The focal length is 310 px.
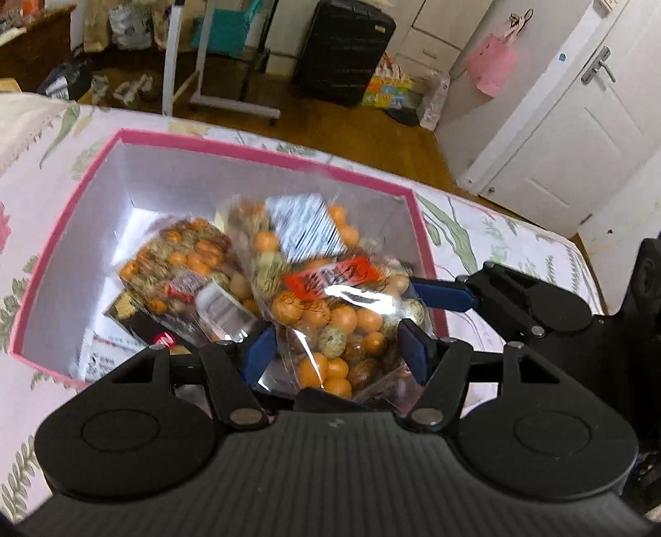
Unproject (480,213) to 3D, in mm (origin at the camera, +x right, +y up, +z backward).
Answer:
(271, 77, -523)

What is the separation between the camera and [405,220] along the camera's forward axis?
0.29m

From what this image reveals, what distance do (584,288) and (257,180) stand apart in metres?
0.67

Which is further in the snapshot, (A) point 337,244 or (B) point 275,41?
(B) point 275,41

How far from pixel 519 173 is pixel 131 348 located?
1563mm

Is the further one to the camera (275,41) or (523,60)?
(275,41)

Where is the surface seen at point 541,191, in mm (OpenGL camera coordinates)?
(1079, 331, -1318)

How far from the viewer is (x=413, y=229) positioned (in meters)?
0.28

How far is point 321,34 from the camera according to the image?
3.554 ft

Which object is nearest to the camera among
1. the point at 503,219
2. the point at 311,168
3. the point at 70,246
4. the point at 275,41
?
the point at 70,246

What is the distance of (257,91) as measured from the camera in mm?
1259

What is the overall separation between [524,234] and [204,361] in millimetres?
616

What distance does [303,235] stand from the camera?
0.17 m

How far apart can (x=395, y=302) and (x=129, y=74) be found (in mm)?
1525

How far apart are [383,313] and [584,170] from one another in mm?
1680

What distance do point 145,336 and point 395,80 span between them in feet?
5.39

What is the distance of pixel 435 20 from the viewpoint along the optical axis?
118.9 cm

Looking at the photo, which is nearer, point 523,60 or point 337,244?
point 337,244

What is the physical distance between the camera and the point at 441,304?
0.19m

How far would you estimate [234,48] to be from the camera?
3.470ft

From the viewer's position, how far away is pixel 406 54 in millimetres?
1372

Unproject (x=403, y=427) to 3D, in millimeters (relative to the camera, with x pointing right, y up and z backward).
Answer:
(15, -38, -59)

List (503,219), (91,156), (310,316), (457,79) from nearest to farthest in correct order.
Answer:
(310,316)
(91,156)
(503,219)
(457,79)
